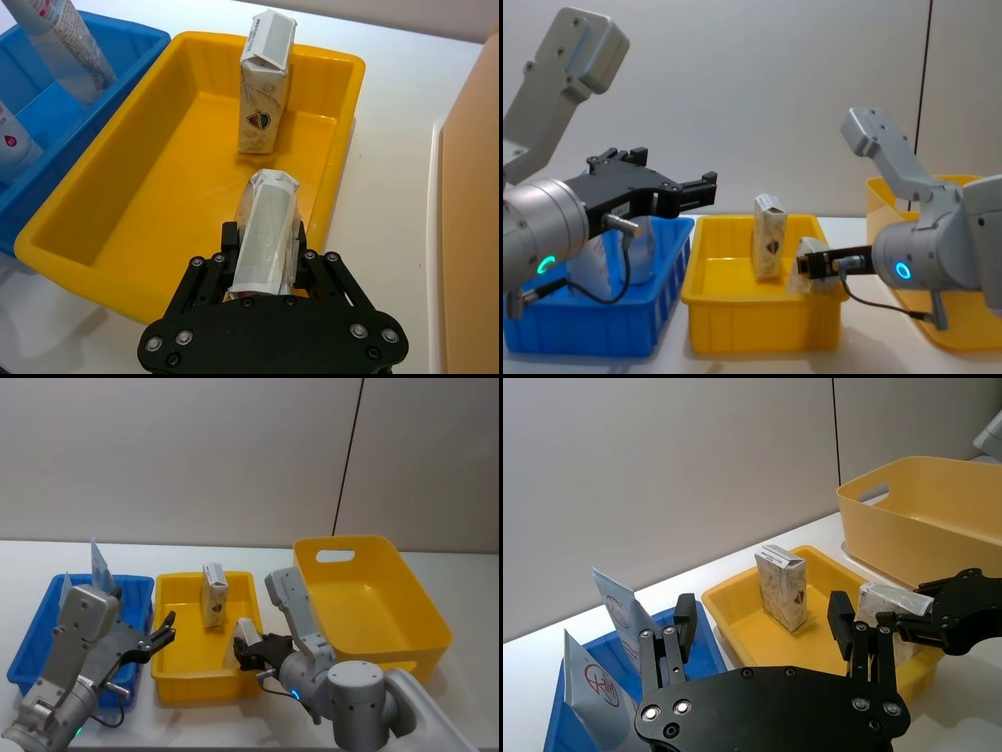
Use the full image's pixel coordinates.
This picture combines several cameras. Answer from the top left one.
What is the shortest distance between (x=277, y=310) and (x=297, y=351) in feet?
0.057

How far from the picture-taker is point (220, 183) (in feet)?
0.910

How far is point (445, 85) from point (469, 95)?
11.2 cm

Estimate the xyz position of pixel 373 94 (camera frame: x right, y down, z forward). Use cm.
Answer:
(13.3, -10.0, 33.0)

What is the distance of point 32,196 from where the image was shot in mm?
223

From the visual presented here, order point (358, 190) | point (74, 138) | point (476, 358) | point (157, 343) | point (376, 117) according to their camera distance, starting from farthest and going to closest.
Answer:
point (376, 117) → point (358, 190) → point (74, 138) → point (476, 358) → point (157, 343)

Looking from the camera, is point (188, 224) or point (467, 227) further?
point (188, 224)

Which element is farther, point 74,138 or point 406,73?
point 406,73

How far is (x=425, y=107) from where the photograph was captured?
31.5cm

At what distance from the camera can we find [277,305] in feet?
0.372

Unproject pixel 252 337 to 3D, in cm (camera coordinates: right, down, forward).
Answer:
(0.1, 5.0, 10.2)

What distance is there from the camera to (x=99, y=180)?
0.234 m

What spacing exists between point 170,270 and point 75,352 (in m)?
0.086

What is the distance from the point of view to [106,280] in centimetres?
17.7

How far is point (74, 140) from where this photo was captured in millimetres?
236

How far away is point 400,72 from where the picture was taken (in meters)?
0.343

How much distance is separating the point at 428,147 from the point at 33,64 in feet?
1.390
